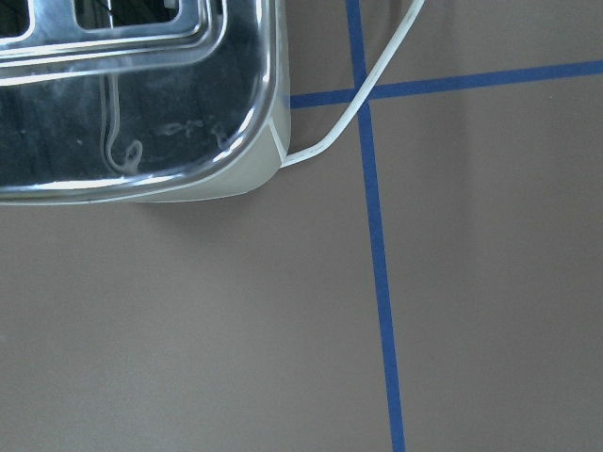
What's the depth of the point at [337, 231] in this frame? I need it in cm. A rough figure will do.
About 34 cm from the camera.
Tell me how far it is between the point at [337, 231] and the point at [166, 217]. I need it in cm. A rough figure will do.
I'd say 14 cm.
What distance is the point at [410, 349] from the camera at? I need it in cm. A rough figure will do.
The point at [410, 349] sits about 35 cm away.
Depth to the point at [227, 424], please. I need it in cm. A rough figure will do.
It's 35 cm away.
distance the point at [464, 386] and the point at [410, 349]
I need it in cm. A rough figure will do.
Close to 5 cm.
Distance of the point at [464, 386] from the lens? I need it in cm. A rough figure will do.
35 cm or so.
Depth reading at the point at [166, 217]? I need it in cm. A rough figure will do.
It's roughly 34 cm from the lens.
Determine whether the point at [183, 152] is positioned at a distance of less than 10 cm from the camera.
no
